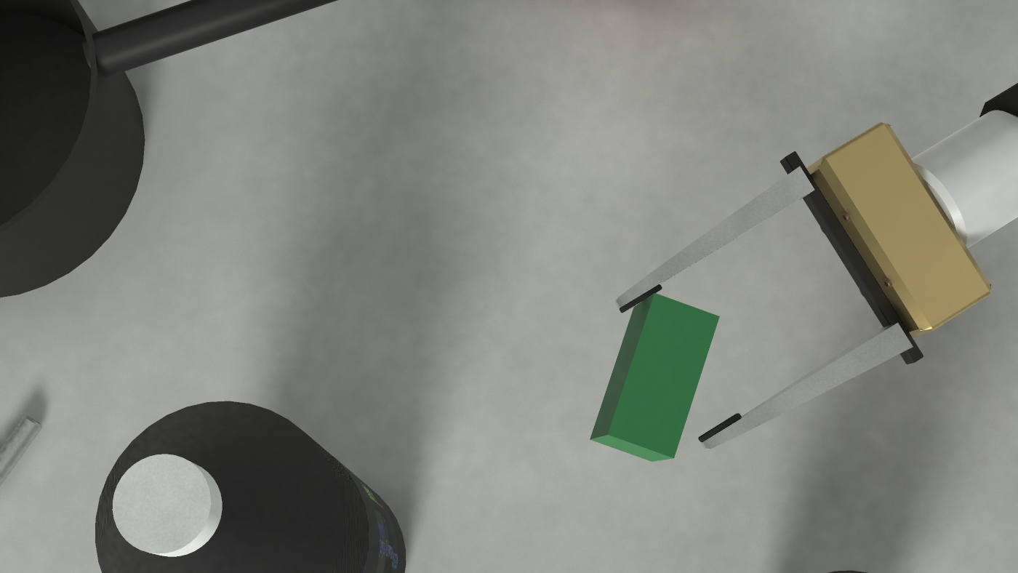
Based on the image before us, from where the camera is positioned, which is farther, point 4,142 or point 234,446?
point 4,142

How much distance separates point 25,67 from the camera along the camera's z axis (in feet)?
2.683

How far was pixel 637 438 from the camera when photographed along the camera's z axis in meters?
0.621

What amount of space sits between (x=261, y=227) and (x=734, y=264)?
0.251 meters

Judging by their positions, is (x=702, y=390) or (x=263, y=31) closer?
(x=702, y=390)

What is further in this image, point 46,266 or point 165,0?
point 165,0

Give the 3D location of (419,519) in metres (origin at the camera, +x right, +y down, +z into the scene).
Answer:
(-0.046, 0.118, 0.758)

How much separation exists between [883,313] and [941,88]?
0.198 meters

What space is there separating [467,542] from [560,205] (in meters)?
0.183

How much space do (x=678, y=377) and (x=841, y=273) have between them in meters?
0.191

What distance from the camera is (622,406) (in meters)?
0.622

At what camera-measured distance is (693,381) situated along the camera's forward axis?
62.7cm

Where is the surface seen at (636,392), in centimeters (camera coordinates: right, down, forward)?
(5.3, 4.4, 62.4)

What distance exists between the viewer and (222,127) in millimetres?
811

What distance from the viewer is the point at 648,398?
0.624 m

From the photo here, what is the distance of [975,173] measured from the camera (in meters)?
0.654

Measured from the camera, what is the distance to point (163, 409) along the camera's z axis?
0.775 metres
